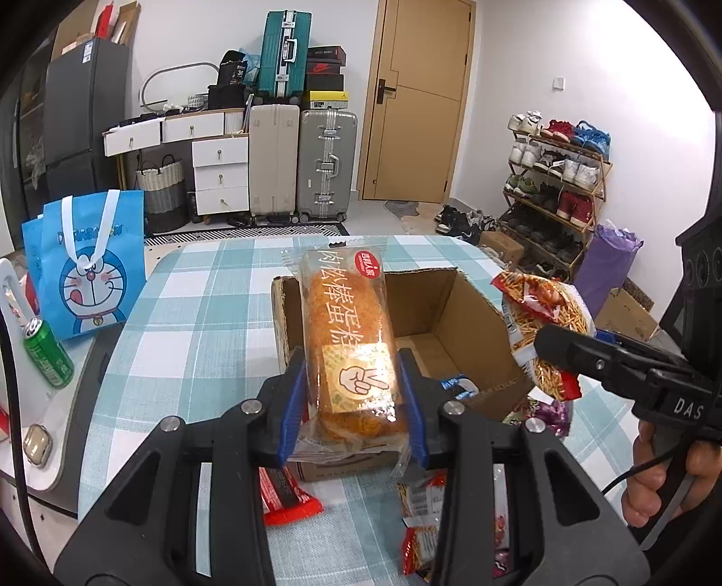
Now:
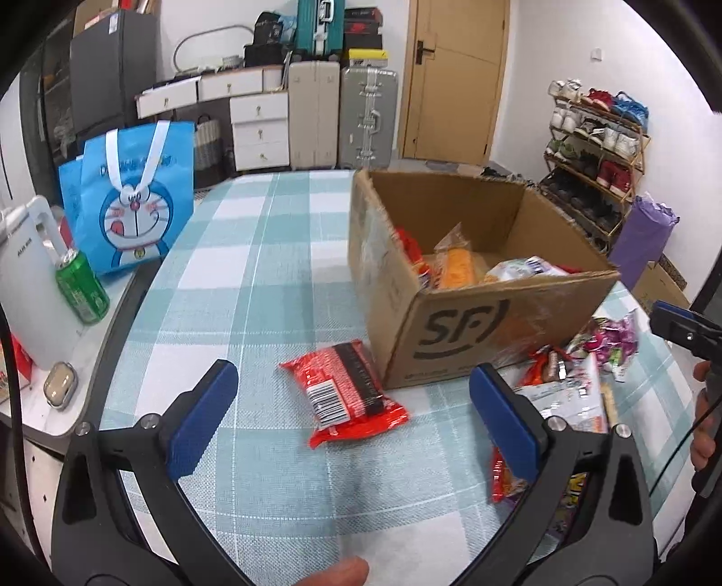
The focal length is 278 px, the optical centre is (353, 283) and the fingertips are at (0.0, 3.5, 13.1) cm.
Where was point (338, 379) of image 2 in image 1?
[259, 478]
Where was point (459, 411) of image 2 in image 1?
[374, 499]
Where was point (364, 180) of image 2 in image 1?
[278, 292]
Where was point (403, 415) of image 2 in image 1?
[318, 506]
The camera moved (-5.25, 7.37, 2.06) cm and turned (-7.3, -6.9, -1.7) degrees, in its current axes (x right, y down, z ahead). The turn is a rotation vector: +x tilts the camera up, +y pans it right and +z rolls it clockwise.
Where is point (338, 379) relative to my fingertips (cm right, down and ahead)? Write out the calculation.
In image 1: (259, 478)
Lens distortion: too large to triangulate
Depth ~ 20.5 cm
Right of the camera ~ -1.2 cm
Down from the camera ~ 7.4 cm
From the fingertips = (right, down, depth) - fingertips = (-1.2, 7.4, 20.5) - (0.0, 3.5, 13.1) = (-1.2, 3.9, 7.4) cm
Between the fingers? no
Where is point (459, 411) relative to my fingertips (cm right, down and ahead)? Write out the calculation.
In image 1: (374, 499)
Lens distortion: too large to triangulate
Depth ~ 21.5 cm
Right of the camera ~ 9.4 cm
Down from the camera ~ 11.3 cm
From the fingertips = (right, down, depth) - fingertips = (9.4, 11.3, 21.5) - (0.0, 3.5, 13.1) = (9.4, 7.8, 8.4) cm
Between the fingers? no
